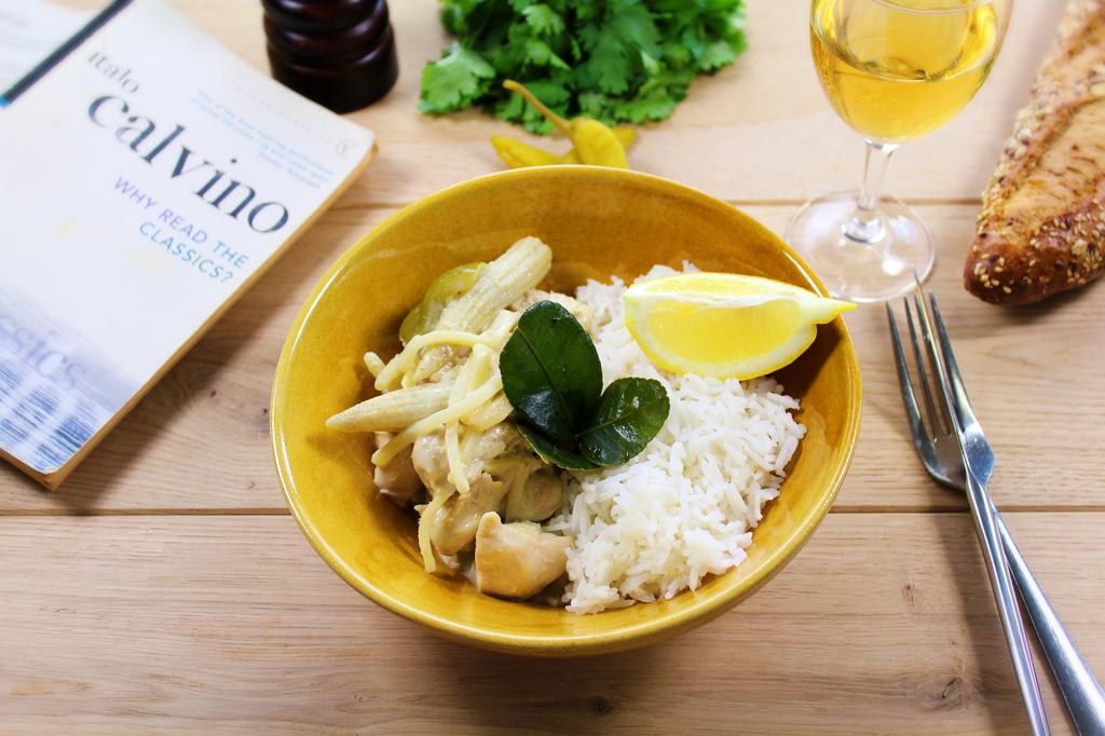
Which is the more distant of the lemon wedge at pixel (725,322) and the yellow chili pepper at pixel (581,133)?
The yellow chili pepper.
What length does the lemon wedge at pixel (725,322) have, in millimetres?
About 77mm.
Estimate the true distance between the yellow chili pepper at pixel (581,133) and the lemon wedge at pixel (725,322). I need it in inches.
About 6.4in.
